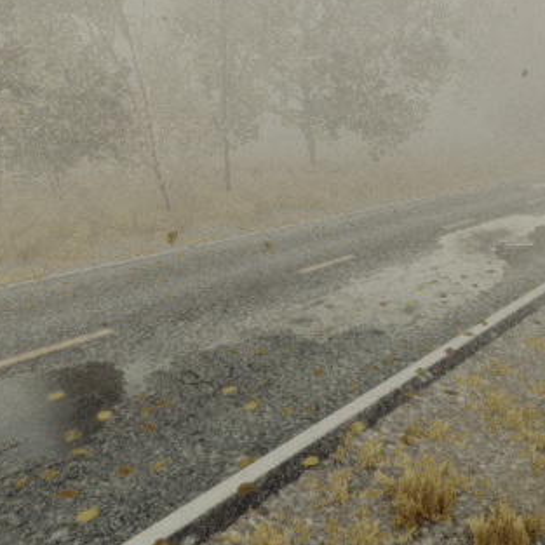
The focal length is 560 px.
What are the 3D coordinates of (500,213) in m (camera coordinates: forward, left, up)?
(14.90, -6.45, 1.67)

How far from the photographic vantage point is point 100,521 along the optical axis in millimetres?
4276

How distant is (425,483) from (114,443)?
2.79 meters

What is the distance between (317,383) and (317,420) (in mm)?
713

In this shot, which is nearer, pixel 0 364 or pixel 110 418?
pixel 110 418

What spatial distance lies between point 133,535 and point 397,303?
5.26 metres

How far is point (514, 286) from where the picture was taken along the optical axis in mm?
8936

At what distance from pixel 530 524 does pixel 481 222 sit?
1122 centimetres

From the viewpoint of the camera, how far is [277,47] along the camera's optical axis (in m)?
21.9

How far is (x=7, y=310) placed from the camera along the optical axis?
352 inches

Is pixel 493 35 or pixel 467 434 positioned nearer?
pixel 467 434

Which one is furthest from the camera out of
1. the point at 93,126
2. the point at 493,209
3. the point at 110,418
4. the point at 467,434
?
the point at 93,126

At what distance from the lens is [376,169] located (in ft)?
90.2

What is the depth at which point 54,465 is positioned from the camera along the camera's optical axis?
496 cm

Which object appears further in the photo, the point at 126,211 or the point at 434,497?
the point at 126,211

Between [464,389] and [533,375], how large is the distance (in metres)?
1.00

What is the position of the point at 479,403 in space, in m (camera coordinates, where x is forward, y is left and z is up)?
(5.71, -2.27, -1.43)

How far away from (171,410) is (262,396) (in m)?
0.89

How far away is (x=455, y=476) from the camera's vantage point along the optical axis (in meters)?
4.39

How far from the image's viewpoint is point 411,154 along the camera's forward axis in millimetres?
34202

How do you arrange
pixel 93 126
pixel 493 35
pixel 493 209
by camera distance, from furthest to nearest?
pixel 493 35
pixel 93 126
pixel 493 209

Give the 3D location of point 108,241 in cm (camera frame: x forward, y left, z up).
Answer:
(1417, 367, 68)
